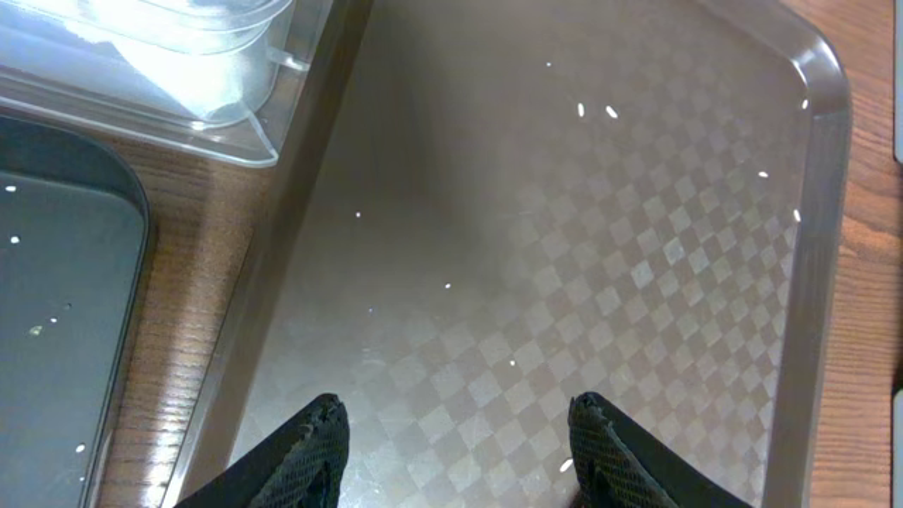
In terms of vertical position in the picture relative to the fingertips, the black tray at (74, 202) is further up.
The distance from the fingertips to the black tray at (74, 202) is 147 millimeters.
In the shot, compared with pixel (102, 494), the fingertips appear higher.
